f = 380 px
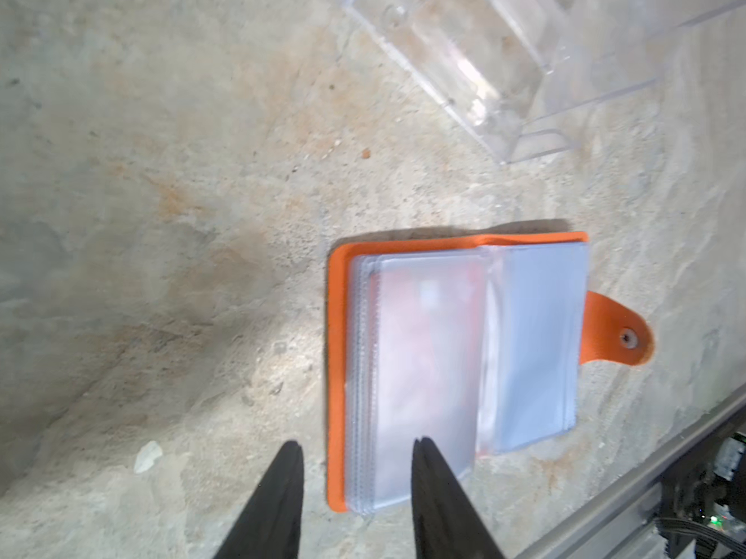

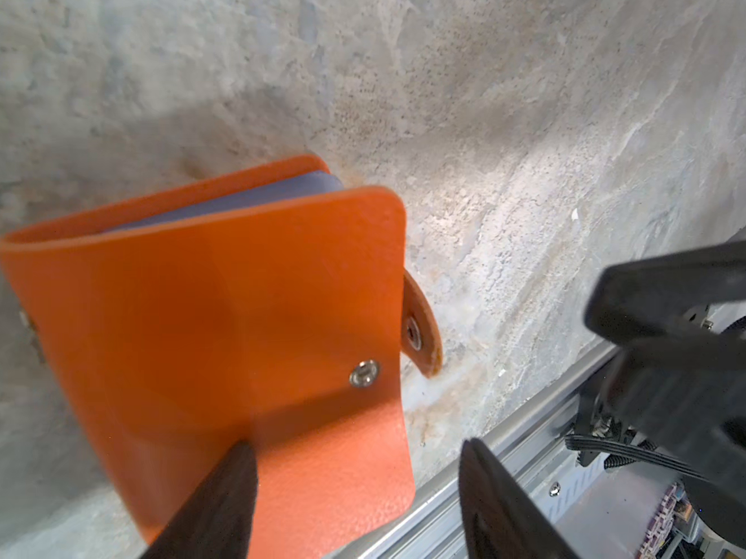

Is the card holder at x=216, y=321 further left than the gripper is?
yes
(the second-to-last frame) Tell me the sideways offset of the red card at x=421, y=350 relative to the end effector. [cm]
right: 2.7 centimeters
